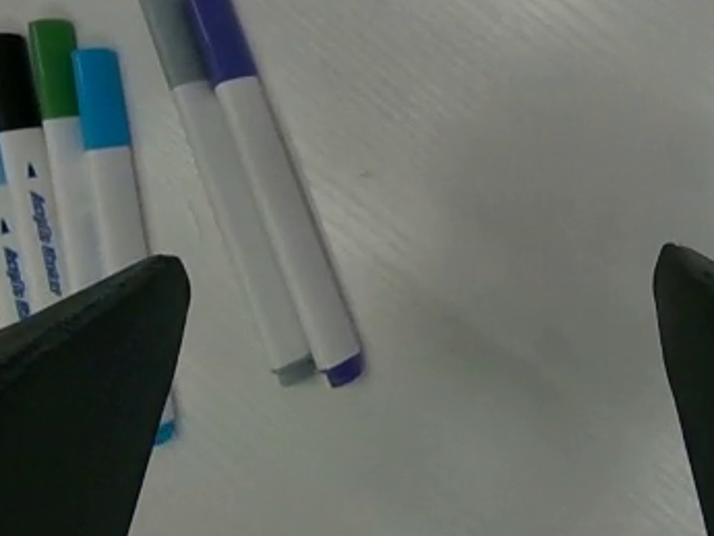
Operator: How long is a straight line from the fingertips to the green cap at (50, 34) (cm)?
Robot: 16.0
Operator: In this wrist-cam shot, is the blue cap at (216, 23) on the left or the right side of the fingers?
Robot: left
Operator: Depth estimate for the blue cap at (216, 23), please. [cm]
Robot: 23.2
